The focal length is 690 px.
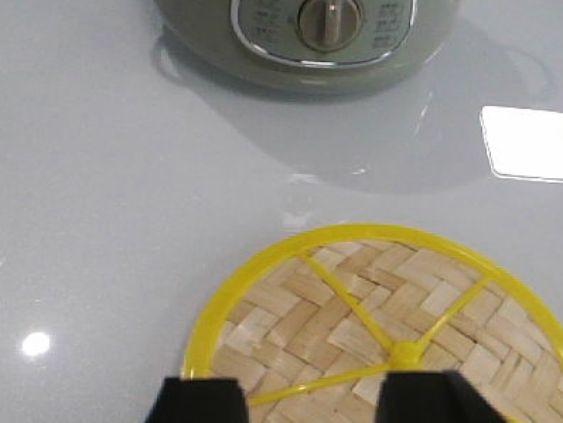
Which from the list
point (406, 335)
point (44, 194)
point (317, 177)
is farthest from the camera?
point (317, 177)

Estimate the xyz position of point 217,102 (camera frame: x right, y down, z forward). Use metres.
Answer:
(-0.047, -0.080, 0.517)

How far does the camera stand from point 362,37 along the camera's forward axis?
18.15 inches

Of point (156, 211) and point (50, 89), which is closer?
point (156, 211)

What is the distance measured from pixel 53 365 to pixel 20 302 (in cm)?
4.6

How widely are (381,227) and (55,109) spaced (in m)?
0.24

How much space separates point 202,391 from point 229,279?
299 mm

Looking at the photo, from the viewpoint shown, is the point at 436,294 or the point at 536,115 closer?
the point at 436,294

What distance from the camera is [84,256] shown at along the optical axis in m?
0.41

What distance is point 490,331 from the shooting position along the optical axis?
0.37 metres

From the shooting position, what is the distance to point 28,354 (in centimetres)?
36.9

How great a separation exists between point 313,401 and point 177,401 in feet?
0.82

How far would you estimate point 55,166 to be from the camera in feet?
1.50

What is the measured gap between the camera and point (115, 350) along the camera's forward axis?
14.80 inches

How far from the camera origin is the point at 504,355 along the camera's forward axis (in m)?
0.36

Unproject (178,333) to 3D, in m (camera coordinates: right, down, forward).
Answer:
(-0.057, 0.068, 0.387)

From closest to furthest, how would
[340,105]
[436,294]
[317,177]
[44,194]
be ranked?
1. [436,294]
2. [44,194]
3. [317,177]
4. [340,105]

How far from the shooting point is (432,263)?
40.8cm

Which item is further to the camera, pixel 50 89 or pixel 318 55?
pixel 50 89

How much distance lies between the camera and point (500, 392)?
0.35 m

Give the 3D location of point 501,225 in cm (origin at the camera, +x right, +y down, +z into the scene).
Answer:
(14.9, 1.0, 46.7)

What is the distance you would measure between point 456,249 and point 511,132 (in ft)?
0.50

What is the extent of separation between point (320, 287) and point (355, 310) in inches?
0.99
